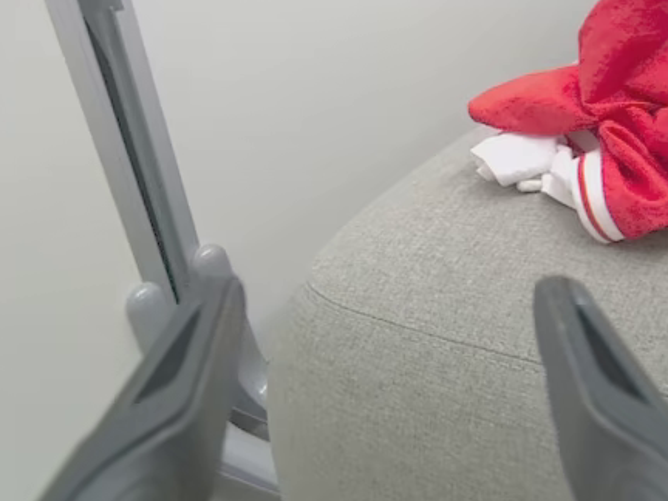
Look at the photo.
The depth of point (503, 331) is 0.35 m.
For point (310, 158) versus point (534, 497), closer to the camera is point (534, 497).
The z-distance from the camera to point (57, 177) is 0.62 m.
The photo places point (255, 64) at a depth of 0.75 m.
